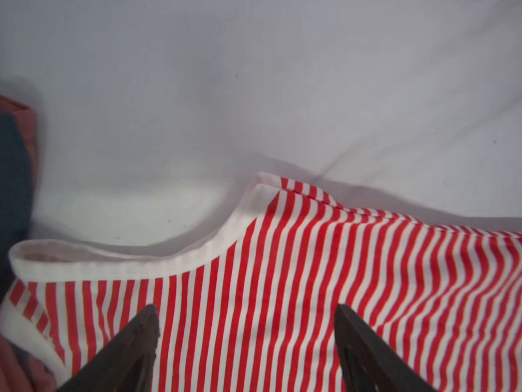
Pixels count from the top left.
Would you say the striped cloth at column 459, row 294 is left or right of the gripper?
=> Right.
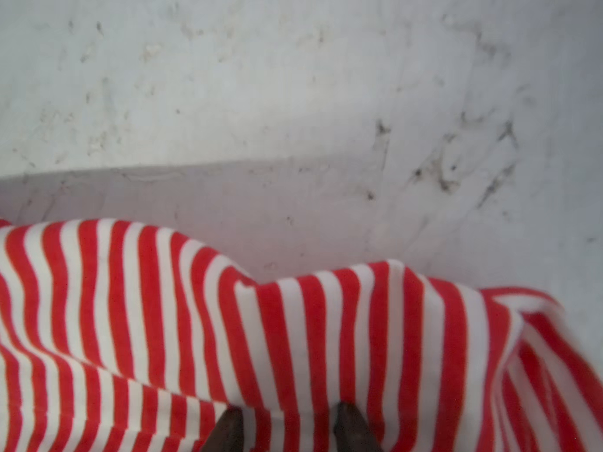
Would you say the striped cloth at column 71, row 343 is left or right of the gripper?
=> Left.
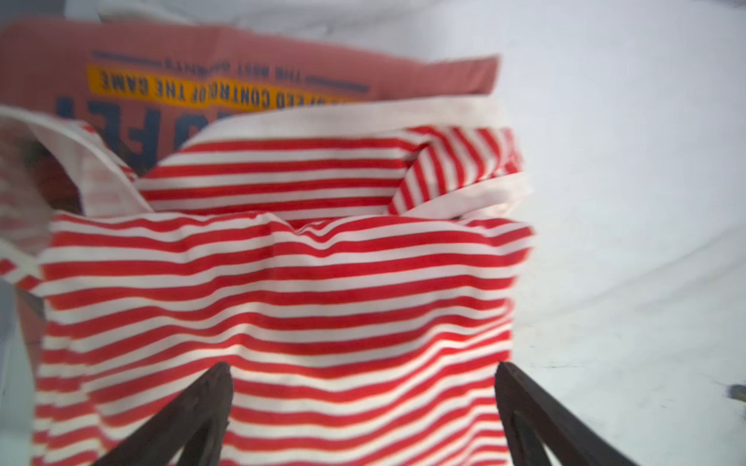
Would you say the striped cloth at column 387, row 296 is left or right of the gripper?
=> Right.
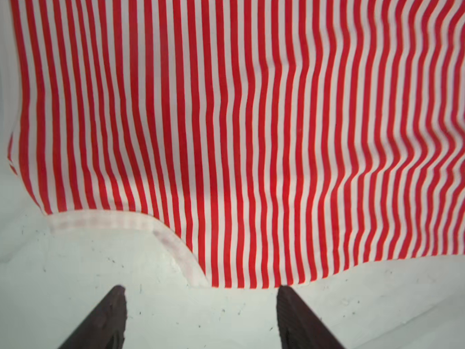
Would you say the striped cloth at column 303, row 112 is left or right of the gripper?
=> Right.
